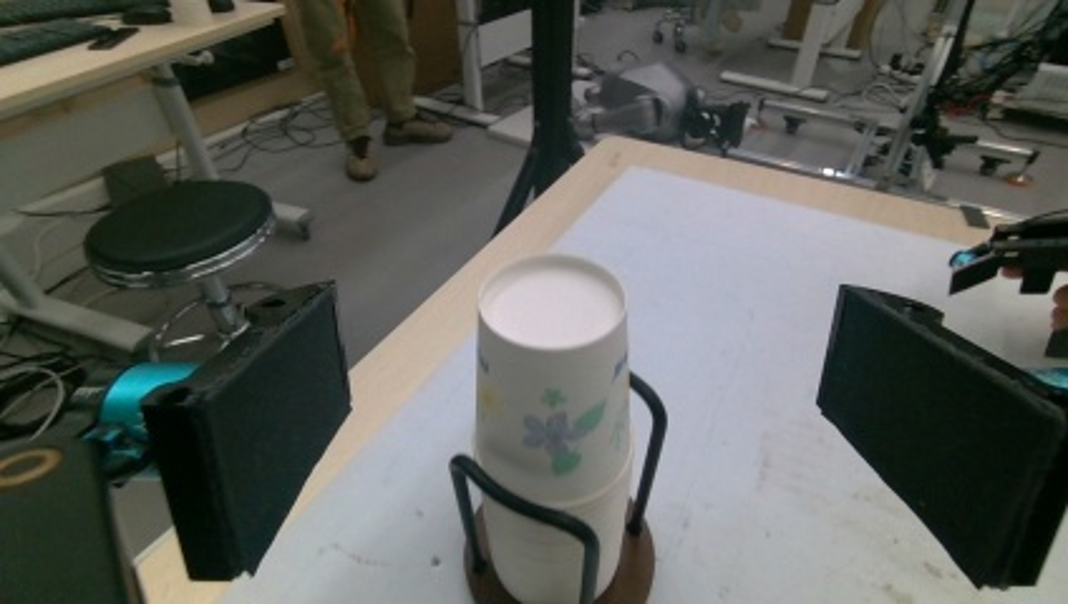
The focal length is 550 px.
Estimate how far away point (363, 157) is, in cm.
197.3
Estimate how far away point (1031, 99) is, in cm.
220.8
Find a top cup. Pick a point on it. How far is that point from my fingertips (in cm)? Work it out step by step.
Where the fingertips would meet: at (584, 332), depth ≈ 11.2 cm
Top cup: at (555, 371), depth ≈ 17.9 cm
Ahead = object depth − fingertip depth = 17.9 − 11.2 = 6.7 cm
Right of the fingertips ≈ -0.3 cm
Down from the fingertips ≈ 1.7 cm
Distance = √(ahead² + right² + down²) = √(6.7² + (-0.3)² + 1.7²) = 6.9 cm
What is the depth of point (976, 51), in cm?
241.6
